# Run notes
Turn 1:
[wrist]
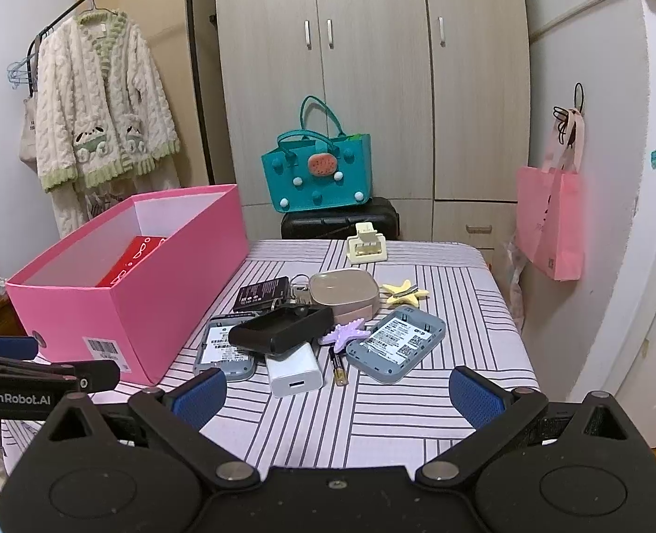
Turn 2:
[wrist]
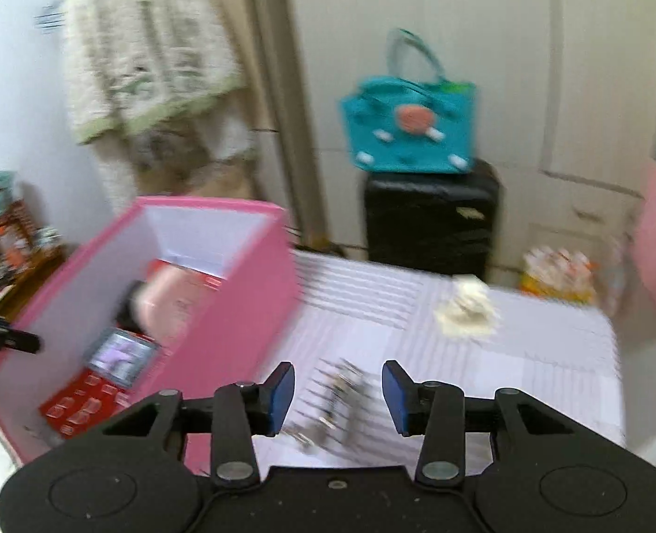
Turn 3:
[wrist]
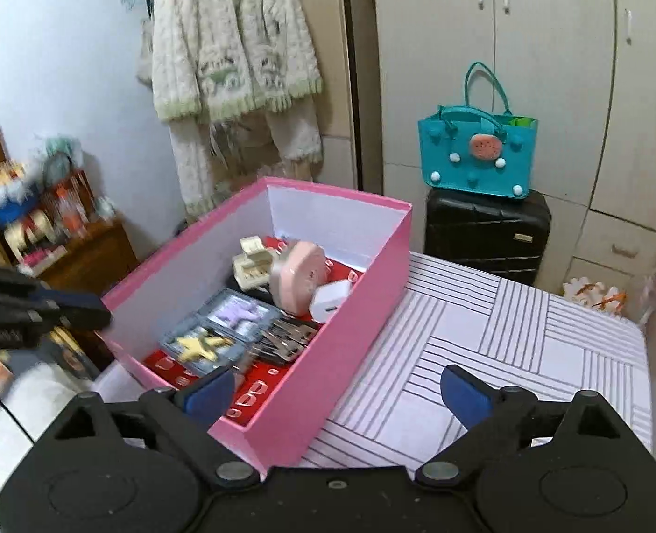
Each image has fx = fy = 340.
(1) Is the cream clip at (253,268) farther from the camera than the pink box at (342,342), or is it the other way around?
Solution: the cream clip
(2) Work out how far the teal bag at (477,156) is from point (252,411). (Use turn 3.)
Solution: ~31 inches
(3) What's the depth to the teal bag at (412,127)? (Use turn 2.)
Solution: ~29 inches
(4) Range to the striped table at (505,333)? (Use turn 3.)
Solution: ~14 inches
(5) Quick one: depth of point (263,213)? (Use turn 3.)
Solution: ~19 inches
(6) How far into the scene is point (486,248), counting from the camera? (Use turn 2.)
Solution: ~33 inches
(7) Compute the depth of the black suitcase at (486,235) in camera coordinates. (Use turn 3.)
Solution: ~34 inches
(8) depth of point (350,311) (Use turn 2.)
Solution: ~14 inches
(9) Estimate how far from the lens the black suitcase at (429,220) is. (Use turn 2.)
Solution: ~33 inches
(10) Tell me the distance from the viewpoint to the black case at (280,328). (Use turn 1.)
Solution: ~12 inches
